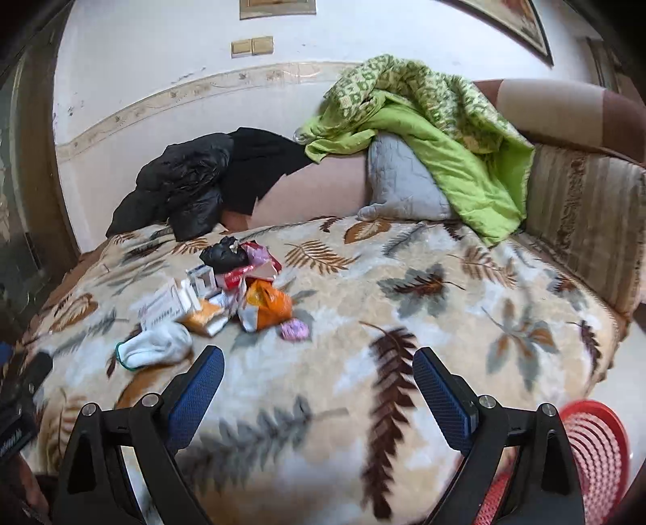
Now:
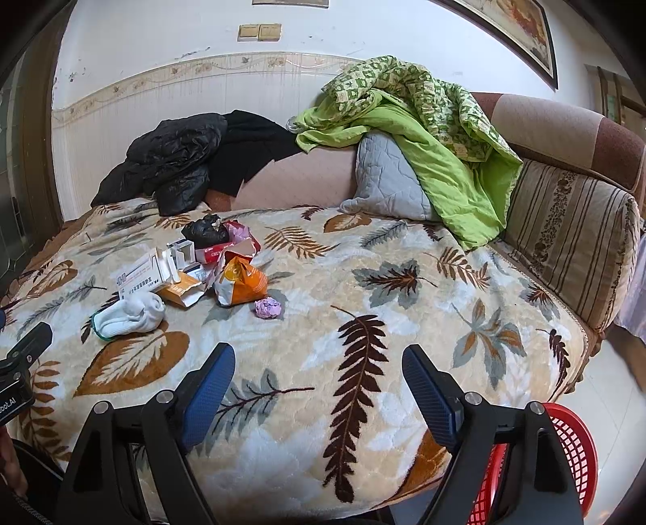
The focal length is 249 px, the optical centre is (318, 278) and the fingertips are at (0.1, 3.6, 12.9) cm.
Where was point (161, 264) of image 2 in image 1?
[181, 294]
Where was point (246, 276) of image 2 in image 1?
[269, 301]
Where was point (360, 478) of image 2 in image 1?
[399, 497]
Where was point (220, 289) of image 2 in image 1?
[244, 315]
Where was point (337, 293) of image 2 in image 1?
[365, 308]
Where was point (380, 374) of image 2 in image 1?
[413, 389]
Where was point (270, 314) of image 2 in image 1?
[297, 337]
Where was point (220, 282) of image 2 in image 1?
[243, 308]
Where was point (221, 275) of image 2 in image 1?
[243, 301]
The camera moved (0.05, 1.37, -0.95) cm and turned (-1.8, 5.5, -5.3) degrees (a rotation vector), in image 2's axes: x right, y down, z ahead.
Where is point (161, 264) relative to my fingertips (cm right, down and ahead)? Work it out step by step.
Match in image 1: (181, 294)
Lens distortion: too large to triangulate
Depth ≈ 27.9 cm
Right of the camera ≈ -20.7 cm
Down from the camera ≈ -1.9 cm
From the fingertips = (right, down, depth) - fingertips = (-20.7, -1.9, 27.9) - (0.1, 3.6, 12.9) = (-20.8, -5.5, 15.0) cm
Between the fingers? no
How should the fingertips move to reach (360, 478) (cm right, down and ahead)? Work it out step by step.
Match in image 1: (399, 497)
Lens distortion: too large to triangulate
Depth ≈ 16.2 cm
Right of the camera ≈ 3.6 cm
Down from the camera ≈ 17.4 cm
From the fingertips = (right, down, depth) - fingertips = (3.6, 17.4, 16.2) - (0.1, 3.6, 12.9) = (3.5, 13.8, 3.3) cm
Between the fingers? no
